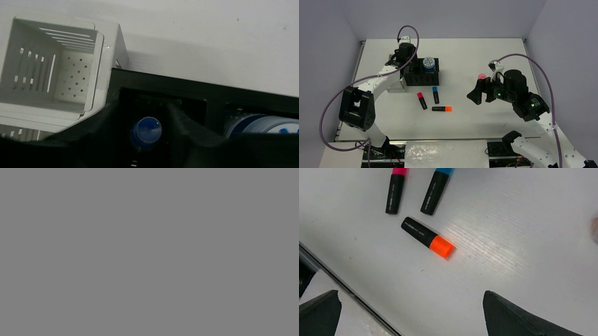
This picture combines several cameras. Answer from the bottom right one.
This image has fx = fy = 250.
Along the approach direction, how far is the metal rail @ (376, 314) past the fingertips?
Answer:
0.143 meters
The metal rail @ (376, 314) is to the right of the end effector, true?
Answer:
no
